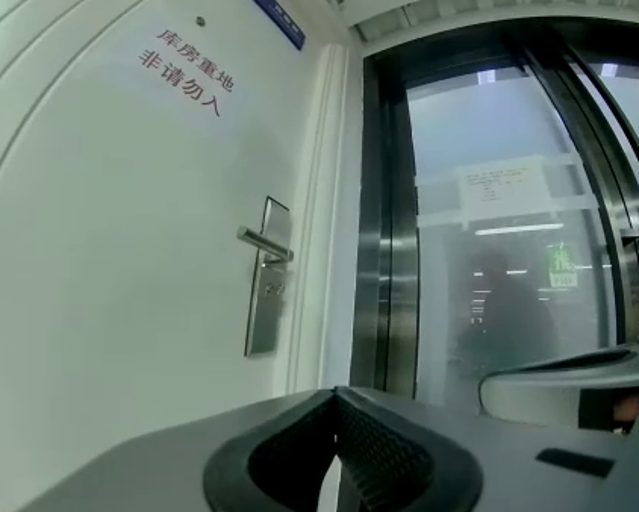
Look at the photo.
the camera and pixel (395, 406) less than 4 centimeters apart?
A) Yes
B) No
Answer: B
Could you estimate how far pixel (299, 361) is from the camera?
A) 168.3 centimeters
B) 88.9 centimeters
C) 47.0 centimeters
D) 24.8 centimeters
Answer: C
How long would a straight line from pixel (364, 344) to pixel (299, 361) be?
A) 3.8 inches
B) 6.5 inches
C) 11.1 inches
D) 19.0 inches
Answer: C
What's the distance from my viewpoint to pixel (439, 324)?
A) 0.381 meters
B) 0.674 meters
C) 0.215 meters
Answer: B
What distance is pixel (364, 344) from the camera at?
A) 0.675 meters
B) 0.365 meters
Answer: A
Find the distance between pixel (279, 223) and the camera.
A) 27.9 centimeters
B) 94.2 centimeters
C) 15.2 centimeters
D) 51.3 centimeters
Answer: D
